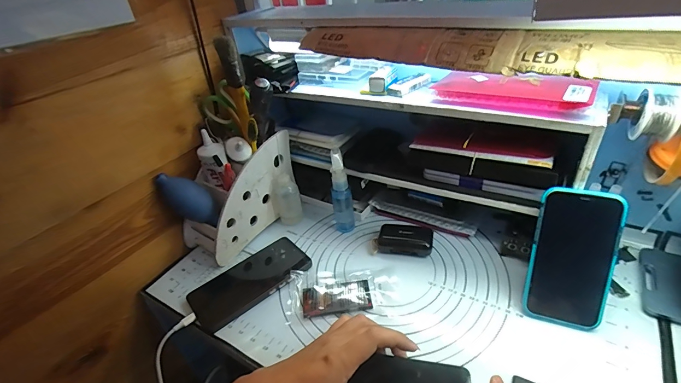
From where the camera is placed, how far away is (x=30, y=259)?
1.243ft

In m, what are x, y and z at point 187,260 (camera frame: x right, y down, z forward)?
(-0.233, 0.105, 0.534)

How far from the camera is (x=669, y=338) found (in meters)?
0.368

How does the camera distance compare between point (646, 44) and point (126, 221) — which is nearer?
point (646, 44)

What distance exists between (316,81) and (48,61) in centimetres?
30.4

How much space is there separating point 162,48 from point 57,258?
0.906ft

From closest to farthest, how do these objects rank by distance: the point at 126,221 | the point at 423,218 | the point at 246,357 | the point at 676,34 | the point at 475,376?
the point at 676,34 < the point at 475,376 < the point at 246,357 < the point at 126,221 < the point at 423,218

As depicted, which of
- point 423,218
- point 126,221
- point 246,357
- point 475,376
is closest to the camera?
point 475,376

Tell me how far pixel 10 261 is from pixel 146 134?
0.641 feet

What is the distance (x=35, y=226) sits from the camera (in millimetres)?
374

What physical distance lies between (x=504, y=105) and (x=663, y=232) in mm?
281

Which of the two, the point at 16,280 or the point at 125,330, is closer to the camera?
the point at 16,280

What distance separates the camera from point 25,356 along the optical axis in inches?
15.58

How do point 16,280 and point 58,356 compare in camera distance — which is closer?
point 16,280

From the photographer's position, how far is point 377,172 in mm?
516

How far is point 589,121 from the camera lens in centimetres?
34.0

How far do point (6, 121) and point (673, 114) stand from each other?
0.636 metres

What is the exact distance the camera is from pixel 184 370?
1.908 feet

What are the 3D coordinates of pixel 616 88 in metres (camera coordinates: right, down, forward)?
(0.295, -0.110, 0.376)

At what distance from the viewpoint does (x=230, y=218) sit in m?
0.508

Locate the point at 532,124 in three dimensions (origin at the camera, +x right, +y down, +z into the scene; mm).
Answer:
(201, -70, 368)

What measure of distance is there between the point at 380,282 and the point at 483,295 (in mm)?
130

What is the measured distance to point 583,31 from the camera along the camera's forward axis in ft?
0.987
